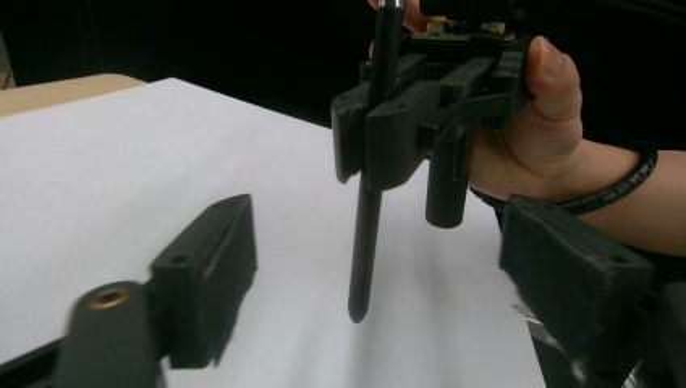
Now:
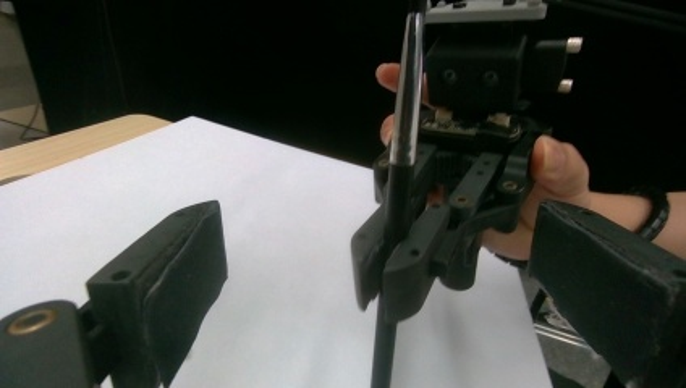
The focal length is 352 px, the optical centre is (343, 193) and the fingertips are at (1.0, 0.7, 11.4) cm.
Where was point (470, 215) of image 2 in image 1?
[461, 97]
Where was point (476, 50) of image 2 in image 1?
out of view
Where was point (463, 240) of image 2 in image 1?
[453, 124]
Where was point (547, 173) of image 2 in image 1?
[543, 75]
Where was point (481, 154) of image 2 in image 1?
[473, 58]
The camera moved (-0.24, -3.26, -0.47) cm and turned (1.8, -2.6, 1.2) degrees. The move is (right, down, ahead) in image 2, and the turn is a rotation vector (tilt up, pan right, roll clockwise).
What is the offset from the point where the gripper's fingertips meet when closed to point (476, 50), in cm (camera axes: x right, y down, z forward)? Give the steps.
In image 1: out of view, so can't triangulate
Depth by eye ≈ 16.4 cm
Right of the camera = (x − centre x) × depth / focal length = (476 − 343) × 16.4 / 352 = 6.2 cm
Down from the camera = (y − centre y) × depth / focal length = (50 − 193) × 16.4 / 352 = -6.7 cm
Offset = (right, down, depth) − fingertips = (6.2, -6.7, 16.4) − (1.0, 0.7, 11.4) = (5.2, -7.4, 5.0) cm
Between the fingers? no
